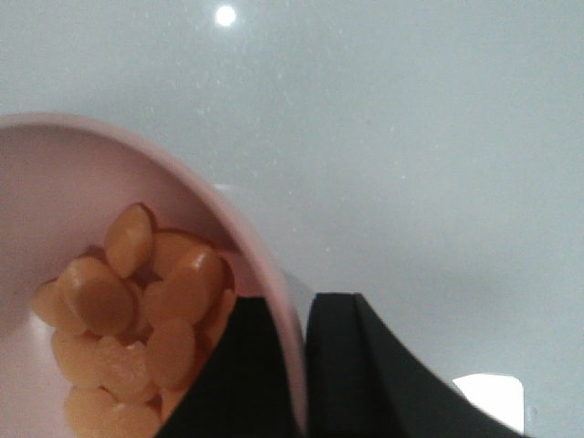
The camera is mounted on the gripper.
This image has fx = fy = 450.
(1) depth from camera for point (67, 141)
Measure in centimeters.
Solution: 13.8 cm
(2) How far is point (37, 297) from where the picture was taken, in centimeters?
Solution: 15.7 cm
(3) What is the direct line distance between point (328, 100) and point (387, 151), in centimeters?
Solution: 3.1 cm
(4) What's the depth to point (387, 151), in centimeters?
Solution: 17.4 cm
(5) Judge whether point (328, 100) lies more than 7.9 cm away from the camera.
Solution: yes
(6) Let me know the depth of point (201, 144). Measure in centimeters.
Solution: 18.5 cm
